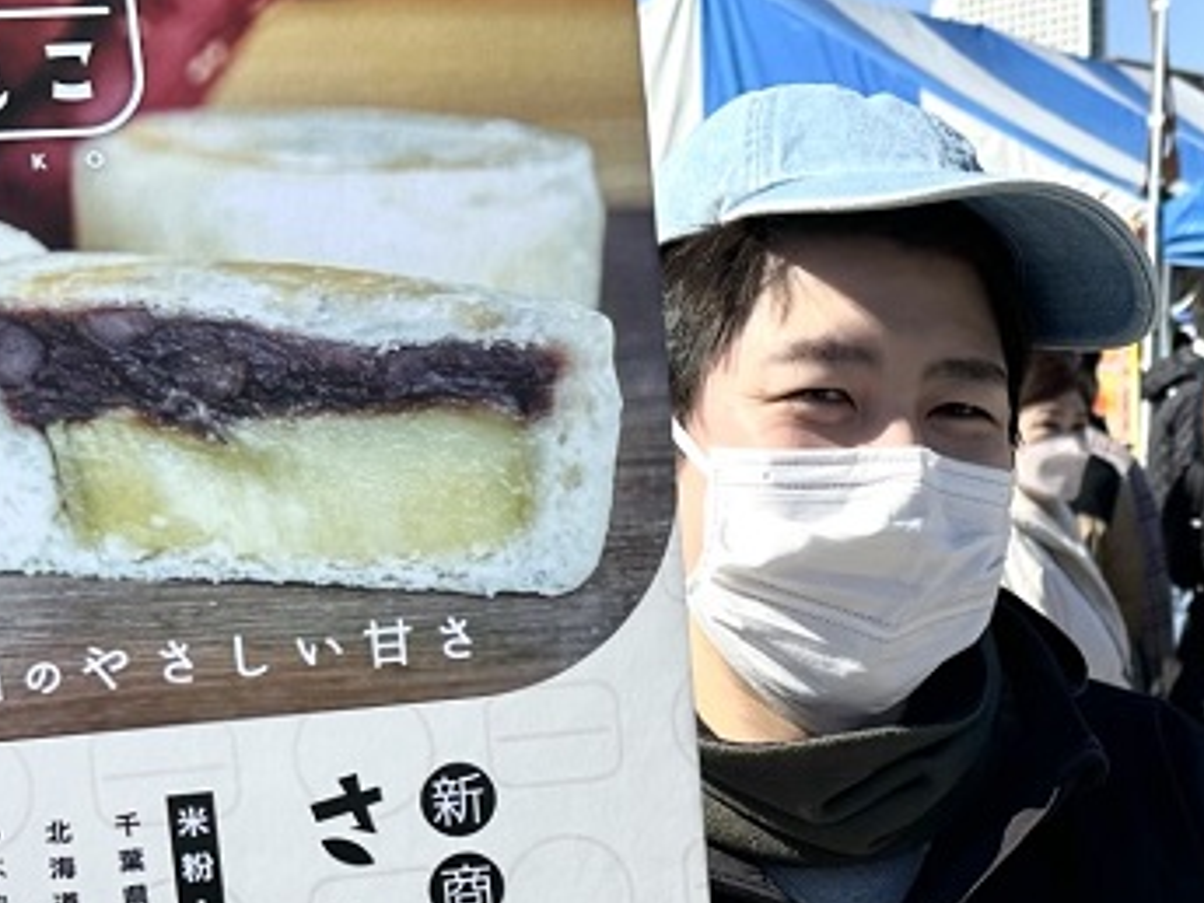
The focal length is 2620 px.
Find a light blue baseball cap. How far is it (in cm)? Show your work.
Pixel: (908, 173)
Endpoints: (691, 131), (1156, 292)
Apparent size = √((1156 - 691)² + (292 - 131)²) = 492 px
Physical size ≈ 21.6 cm
Depth = focal length × physical size / apparent size = 2620 × 21.6 / 492 = 115.0 cm
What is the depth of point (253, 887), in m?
0.834
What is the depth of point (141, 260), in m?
0.809
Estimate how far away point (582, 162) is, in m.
0.828
